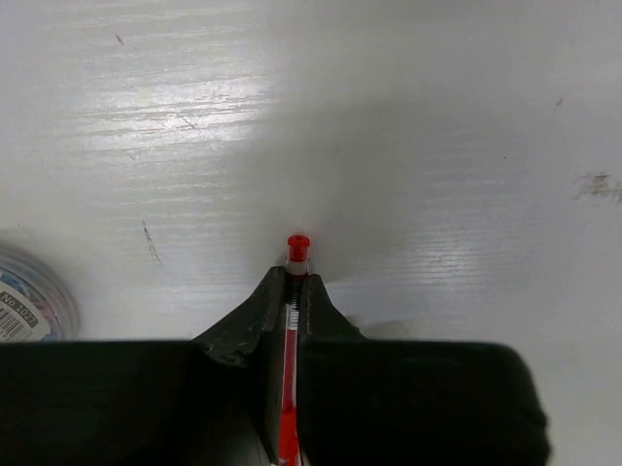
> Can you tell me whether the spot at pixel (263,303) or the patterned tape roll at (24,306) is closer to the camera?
spot at pixel (263,303)
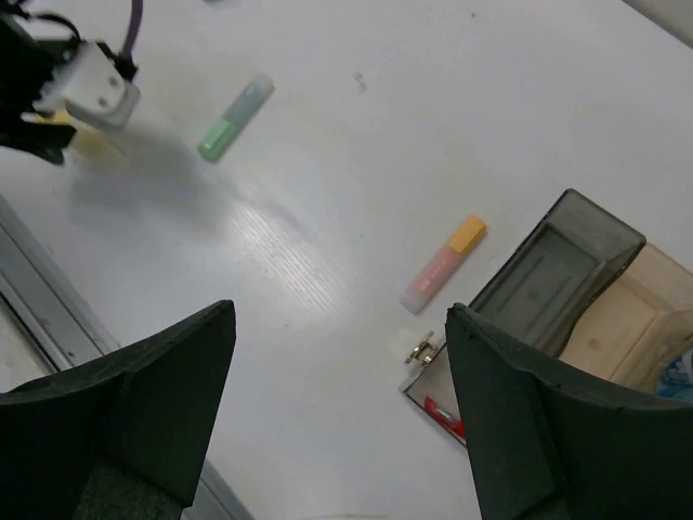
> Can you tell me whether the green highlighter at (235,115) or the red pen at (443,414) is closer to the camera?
red pen
